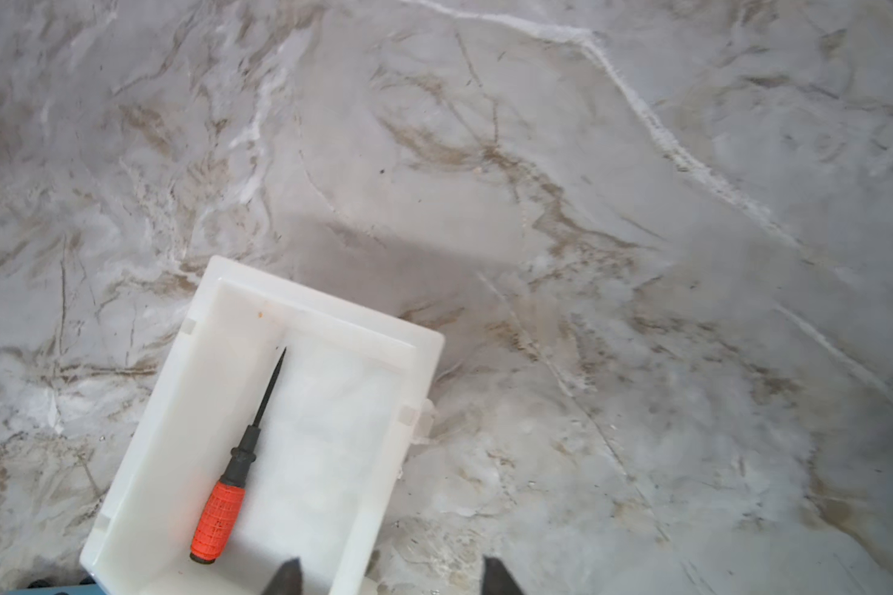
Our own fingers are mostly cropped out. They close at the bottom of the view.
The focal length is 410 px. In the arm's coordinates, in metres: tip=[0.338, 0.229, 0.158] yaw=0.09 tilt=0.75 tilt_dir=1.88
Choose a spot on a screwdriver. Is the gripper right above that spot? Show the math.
Screwdriver: at (216, 521)
Spot straight below the gripper: (446, 517)
Offset right in the picture ≈ -0.128 m
Offset up in the picture ≈ -0.005 m
Picture right, in the arm's axes = (cos(yaw), sin(yaw)) = (cos(0.09), sin(0.09)) = (0.996, 0.090)
Picture up, in the arm's axes = (-sin(yaw), cos(yaw)) = (-0.090, 0.996)
Move = offset right · picture right + offset up · picture up = -0.128 · (0.996, 0.090) + (-0.005) · (-0.090, 0.996) = (-0.127, -0.017) m
Target = tip + move = (0.338, 0.229) + (-0.127, -0.017) = (0.211, 0.212) m
Length of the move = √((-0.127)² + (-0.017)²) = 0.128 m
Lined up (within 0.02 m)? 0.128 ≥ 0.02, so no
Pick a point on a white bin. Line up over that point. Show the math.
White bin: at (346, 409)
Spot straight below the gripper: (446, 517)
Offset right in the picture ≈ -0.059 m
Offset up in the picture ≈ 0.057 m
Picture right, in the arm's axes = (cos(yaw), sin(yaw)) = (cos(0.09), sin(0.09)) = (0.996, 0.090)
Picture up, in the arm's axes = (-sin(yaw), cos(yaw)) = (-0.090, 0.996)
Move = offset right · picture right + offset up · picture up = -0.059 · (0.996, 0.090) + 0.057 · (-0.090, 0.996) = (-0.064, 0.051) m
Target = tip + move = (0.338, 0.229) + (-0.064, 0.051) = (0.274, 0.280) m
Length of the move = √((-0.064)² + 0.051²) = 0.082 m
Lined up before moving (within 0.02 m)? 0.082 ≥ 0.02, so no
